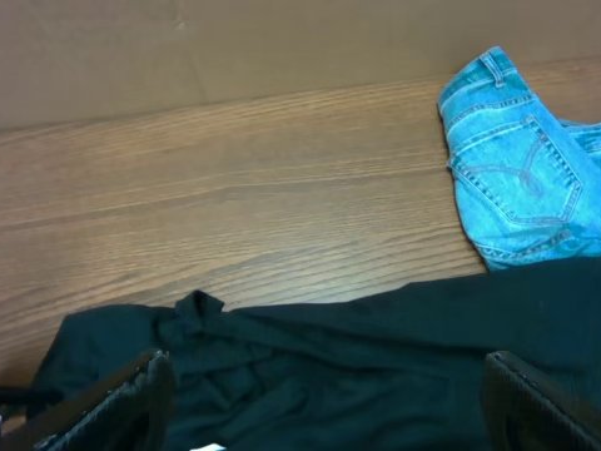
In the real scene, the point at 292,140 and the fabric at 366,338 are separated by 11.3 inches, point to point.
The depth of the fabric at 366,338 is 16.2 inches.
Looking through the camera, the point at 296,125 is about 22.6 inches away.
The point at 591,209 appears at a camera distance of 17.9 inches.
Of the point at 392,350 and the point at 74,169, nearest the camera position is the point at 392,350.
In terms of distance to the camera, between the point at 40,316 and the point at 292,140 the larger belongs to the point at 292,140.
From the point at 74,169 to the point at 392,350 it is 18.7 inches.
